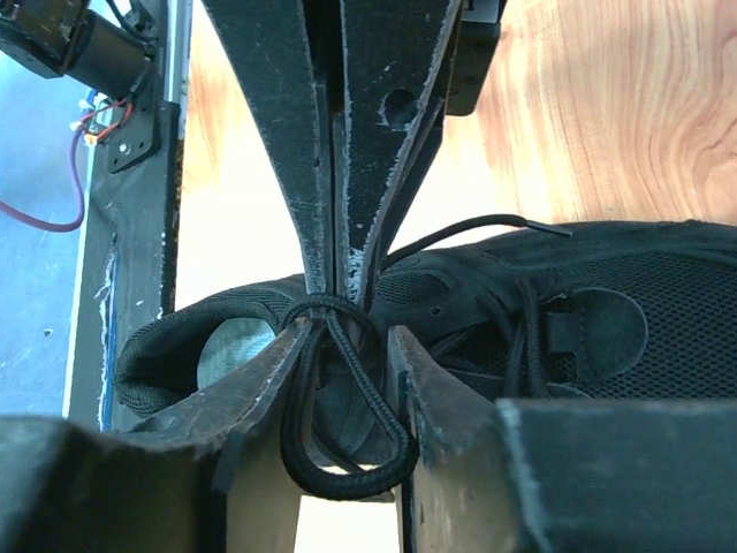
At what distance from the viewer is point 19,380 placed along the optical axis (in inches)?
19.38

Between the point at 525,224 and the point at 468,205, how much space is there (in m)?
0.070

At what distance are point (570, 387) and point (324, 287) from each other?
0.079 meters

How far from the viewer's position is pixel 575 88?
0.248 meters

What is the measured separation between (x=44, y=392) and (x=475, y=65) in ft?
1.627

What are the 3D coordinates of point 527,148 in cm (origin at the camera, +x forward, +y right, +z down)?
(25.5, 8.3, -6.7)

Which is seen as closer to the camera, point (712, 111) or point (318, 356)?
point (318, 356)

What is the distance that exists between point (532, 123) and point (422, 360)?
7.52 inches

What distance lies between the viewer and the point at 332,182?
0.118 metres

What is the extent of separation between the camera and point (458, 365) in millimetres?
161

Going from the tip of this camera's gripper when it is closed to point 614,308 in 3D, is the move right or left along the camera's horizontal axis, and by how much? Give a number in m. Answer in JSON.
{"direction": "right", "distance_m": 0.081}

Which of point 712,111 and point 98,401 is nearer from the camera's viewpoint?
point 712,111

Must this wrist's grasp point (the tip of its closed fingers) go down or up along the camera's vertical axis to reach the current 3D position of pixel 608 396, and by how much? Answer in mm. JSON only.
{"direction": "down", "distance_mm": 19}

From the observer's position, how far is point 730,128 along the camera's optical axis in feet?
0.678

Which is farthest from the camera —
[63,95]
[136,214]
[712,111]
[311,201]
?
[63,95]

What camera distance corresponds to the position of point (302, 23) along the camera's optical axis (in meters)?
0.090

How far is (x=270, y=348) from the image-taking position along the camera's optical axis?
0.123 metres

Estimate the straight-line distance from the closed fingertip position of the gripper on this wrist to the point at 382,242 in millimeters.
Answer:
30

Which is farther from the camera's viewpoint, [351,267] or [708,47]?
[708,47]

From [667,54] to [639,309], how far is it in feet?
0.498

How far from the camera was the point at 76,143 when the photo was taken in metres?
0.534

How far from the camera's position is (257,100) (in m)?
0.105

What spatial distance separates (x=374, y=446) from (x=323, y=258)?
77mm

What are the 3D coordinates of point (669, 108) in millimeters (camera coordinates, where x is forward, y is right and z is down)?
(221, 137, -76)

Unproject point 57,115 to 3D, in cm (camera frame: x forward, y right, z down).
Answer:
(58.9, -37.5, -19.3)

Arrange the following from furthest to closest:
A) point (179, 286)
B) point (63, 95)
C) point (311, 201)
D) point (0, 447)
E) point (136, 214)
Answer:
point (63, 95), point (136, 214), point (179, 286), point (311, 201), point (0, 447)

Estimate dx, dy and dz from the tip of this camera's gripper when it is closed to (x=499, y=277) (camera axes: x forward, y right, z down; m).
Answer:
(0.024, 0.051, -0.017)
